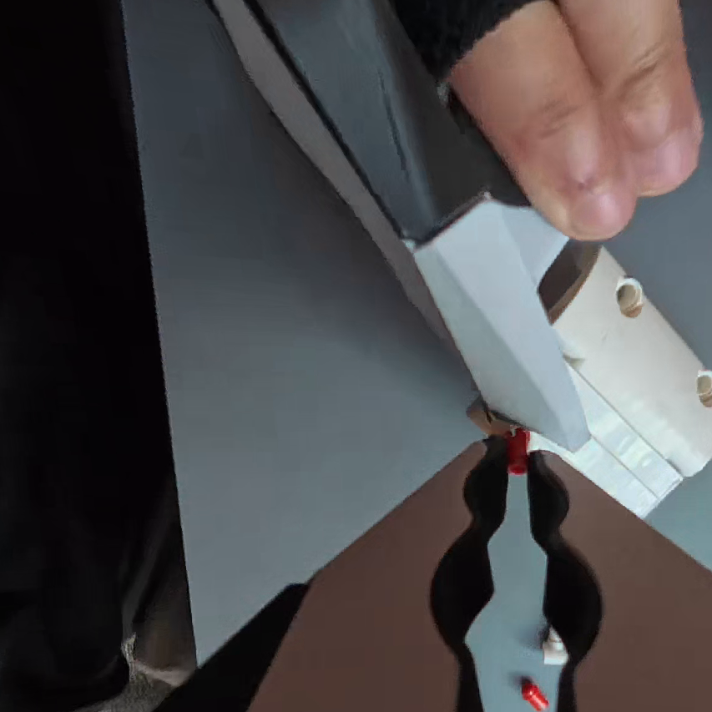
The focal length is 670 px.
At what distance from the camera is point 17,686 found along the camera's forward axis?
330mm

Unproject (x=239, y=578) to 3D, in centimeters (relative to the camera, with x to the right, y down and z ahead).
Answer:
(-3.5, 7.0, 21.1)

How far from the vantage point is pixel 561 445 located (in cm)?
14.4

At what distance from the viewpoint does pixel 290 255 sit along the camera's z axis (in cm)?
19.5

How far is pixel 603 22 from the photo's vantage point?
0.347 ft

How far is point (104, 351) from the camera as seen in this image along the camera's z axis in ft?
0.985

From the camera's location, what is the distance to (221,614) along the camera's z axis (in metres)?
0.214

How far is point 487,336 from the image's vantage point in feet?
0.404

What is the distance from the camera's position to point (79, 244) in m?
0.290

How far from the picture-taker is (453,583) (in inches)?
3.66
